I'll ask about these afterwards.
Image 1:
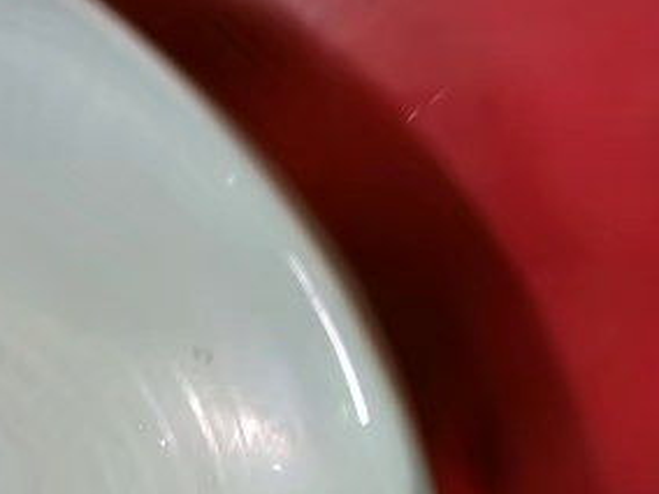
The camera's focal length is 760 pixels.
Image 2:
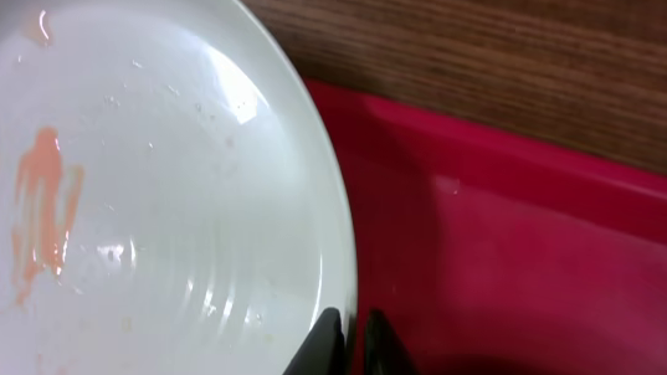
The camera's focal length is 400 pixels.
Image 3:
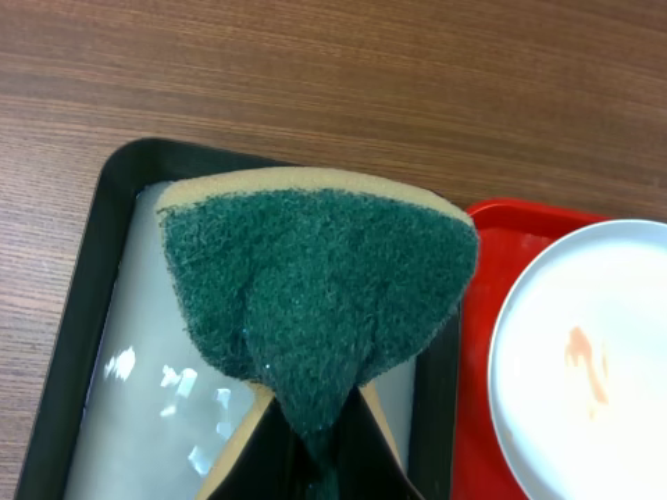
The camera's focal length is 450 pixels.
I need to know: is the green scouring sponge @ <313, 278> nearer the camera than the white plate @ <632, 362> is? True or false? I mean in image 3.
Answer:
True.
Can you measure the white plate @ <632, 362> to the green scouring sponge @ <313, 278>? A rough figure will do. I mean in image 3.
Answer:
Roughly 0.28 m in a straight line.
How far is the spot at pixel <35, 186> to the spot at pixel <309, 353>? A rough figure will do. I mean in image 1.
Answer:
Close to 0.05 m.
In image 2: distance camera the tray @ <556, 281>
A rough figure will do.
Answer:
Estimated at 0.11 m.
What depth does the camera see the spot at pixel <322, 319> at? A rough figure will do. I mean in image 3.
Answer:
Its depth is about 0.08 m.
